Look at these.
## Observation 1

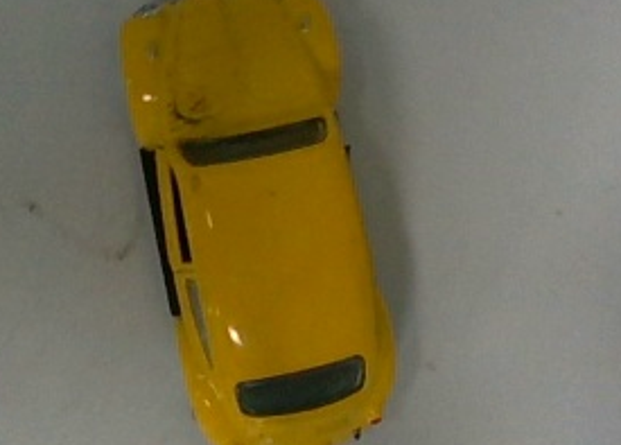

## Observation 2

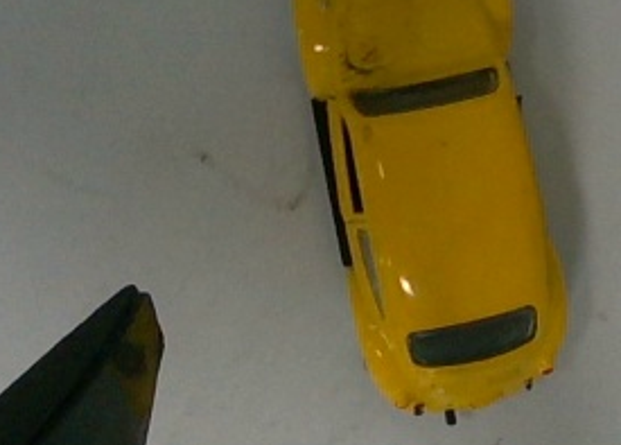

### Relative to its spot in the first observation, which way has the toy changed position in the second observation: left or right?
right

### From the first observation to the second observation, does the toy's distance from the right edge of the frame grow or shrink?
shrink

